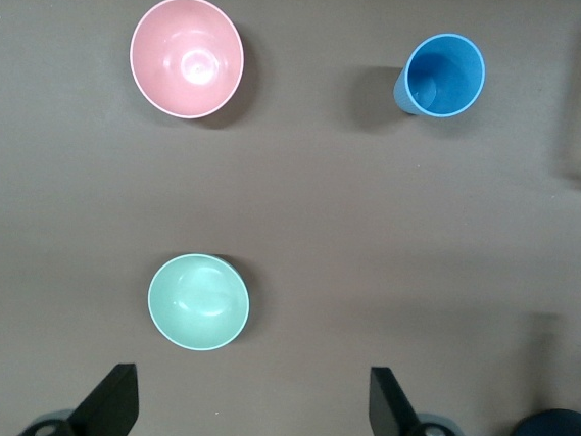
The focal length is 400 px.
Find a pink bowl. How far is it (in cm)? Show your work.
Location: (186, 45)
Endpoints: (146, 97), (227, 16)
Size in the image = sqrt((227 - 146)^2 + (97 - 16)^2) = 115 px
True size ≈ 13.7 cm
Distance from the camera = focal length * true size / size in the image = 400 * 13.7 / 115 = 47.7 cm
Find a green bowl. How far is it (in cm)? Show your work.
Location: (197, 293)
Endpoints: (148, 302), (248, 302)
Size in the image = 248 - 148 = 100 px
True size ≈ 13.5 cm
Distance from the camera = focal length * true size / size in the image = 400 * 13.5 / 100 = 54.0 cm
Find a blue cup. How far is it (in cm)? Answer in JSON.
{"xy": [440, 81], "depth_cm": 48.9}
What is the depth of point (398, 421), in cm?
11.3
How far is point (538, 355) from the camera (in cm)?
57.2
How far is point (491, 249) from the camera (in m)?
0.547
